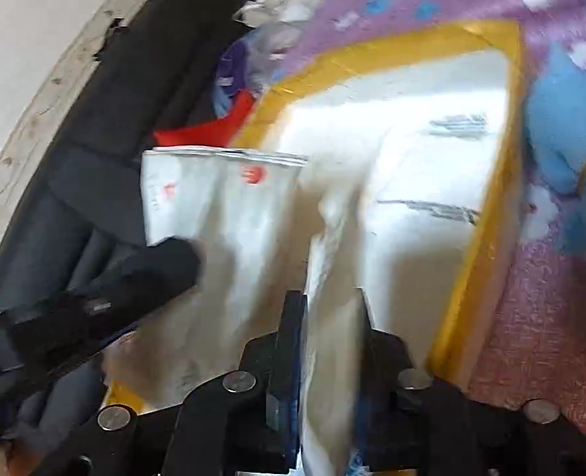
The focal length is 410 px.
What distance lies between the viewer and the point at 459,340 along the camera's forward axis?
4.84 inches

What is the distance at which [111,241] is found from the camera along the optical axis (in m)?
1.015

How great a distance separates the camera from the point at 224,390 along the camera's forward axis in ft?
0.260

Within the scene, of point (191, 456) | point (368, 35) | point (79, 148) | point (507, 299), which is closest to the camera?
point (191, 456)

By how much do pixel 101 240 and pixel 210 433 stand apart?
1.065 m

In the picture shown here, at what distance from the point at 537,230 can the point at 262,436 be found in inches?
5.79

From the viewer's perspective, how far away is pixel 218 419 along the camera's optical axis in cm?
7.0

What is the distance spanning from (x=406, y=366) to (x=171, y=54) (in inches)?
47.06

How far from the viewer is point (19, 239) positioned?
3.191 ft

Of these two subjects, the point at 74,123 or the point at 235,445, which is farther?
the point at 74,123

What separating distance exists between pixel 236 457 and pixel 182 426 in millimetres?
13

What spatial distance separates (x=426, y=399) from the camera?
74 millimetres

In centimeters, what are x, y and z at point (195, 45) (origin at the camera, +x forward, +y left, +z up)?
(108.7, 29.4, 55.9)

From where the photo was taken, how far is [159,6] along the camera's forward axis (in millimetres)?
1065

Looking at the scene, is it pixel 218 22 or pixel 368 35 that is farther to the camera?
pixel 218 22

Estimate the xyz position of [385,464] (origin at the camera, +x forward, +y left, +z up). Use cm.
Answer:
(7.1, -1.7, -4.5)

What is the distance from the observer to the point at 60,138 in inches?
40.23

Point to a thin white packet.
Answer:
(330, 275)
